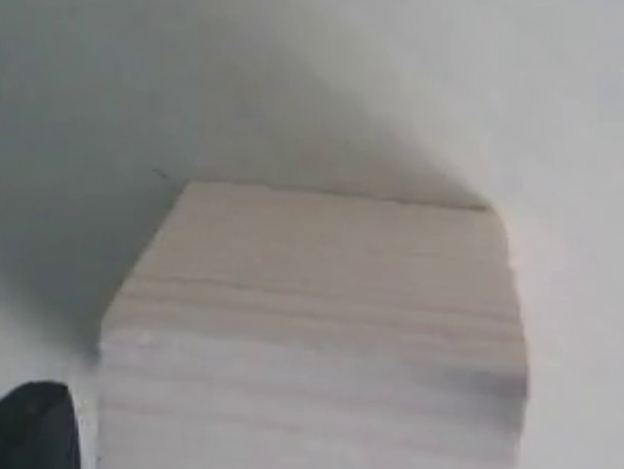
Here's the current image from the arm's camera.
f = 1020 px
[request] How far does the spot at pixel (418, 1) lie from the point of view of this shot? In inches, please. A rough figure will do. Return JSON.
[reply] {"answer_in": 6}
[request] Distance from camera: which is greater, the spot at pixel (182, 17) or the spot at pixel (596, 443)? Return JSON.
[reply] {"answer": "spot at pixel (596, 443)"}
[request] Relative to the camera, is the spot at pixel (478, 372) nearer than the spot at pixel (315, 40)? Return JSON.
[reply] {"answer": true}
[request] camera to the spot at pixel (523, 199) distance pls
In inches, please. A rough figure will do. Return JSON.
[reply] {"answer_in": 6}
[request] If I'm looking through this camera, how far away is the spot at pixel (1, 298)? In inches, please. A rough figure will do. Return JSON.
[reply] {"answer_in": 7}
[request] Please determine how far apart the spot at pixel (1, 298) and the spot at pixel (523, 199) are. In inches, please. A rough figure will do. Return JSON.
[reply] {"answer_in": 3}
